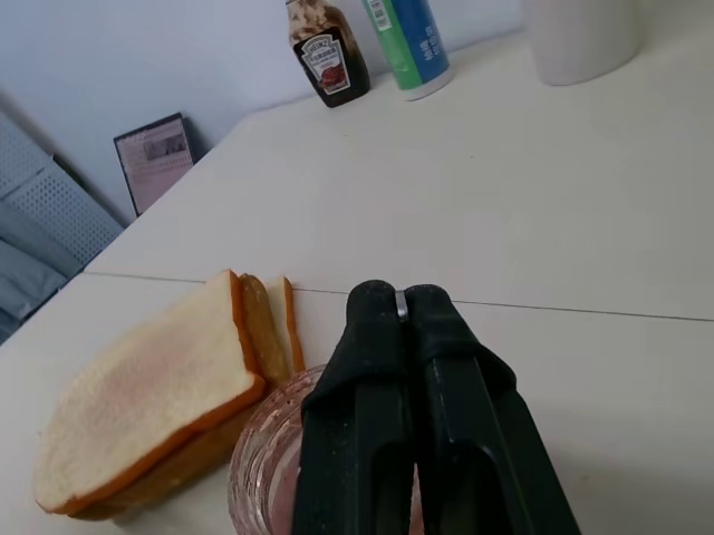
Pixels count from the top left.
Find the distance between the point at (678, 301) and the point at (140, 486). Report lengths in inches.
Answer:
roughly 10.6 inches
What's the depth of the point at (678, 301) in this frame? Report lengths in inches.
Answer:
roughly 7.2 inches
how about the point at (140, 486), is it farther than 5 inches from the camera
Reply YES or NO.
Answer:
YES
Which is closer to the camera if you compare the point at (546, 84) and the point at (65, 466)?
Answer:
the point at (65, 466)
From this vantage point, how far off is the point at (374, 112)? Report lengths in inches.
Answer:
roughly 20.2 inches
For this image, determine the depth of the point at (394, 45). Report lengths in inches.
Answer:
roughly 17.5 inches
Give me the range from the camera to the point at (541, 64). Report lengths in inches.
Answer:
roughly 14.1 inches
